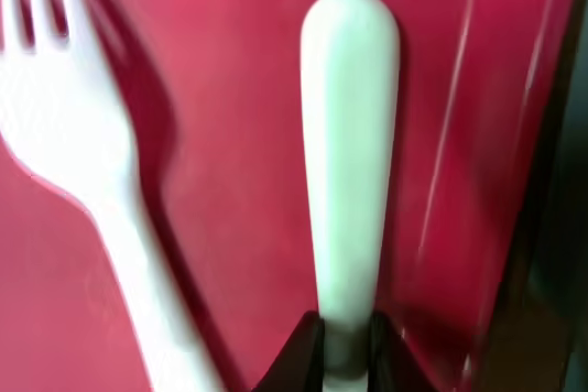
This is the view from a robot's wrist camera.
### If you swept your gaze across the photo from one side edge to the other, which edge, right or left, should you start from to reach the fork located at (95, 154) as early as possible? Answer in JSON.
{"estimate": "left"}

### If the camera image were flipped horizontally, on which side of the fork located at (95, 154) would the white spoon located at (348, 165) appear, right or left? Answer in JSON.
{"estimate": "left"}

